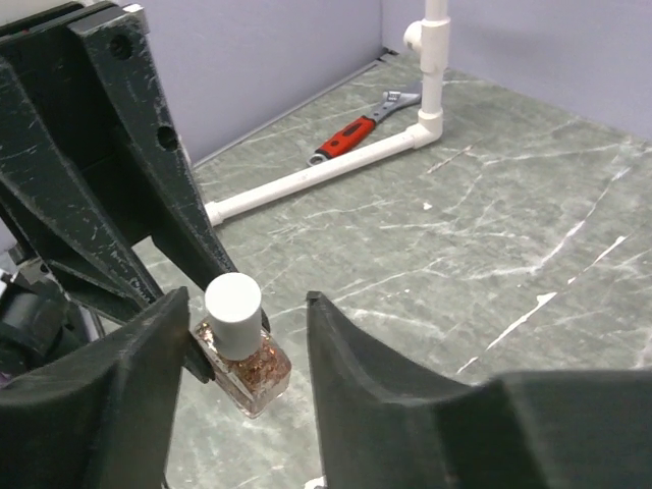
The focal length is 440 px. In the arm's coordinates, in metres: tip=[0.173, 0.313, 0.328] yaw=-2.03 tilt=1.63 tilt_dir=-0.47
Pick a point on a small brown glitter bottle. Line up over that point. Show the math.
Small brown glitter bottle: pixel (245, 354)
Where the gripper would land: below the image
Offset right in the image ≈ 0.000 m
Offset up in the image ≈ -0.020 m (measured parallel to the ground, though from here the point appears above the landing spot)
Image right, in the arm's axes = (cos(yaw), sin(yaw)) = (cos(-2.03), sin(-2.03)) = (-0.443, -0.896)
Image up, in the arm's axes = (-sin(yaw), cos(yaw)) = (0.896, -0.443)
Move = offset right · image right + offset up · image up = 0.000 · (-0.443, -0.896) + (-0.020) · (0.896, -0.443) = (-0.018, 0.009) m
Goal = tip + move = (0.173, 0.313) + (-0.018, 0.009) = (0.155, 0.322) m
Distance to move = √((-0.018)² + 0.009²) = 0.02012 m
Lined up already (within 0.02 m)? 0.02012 ≥ 0.02, so no
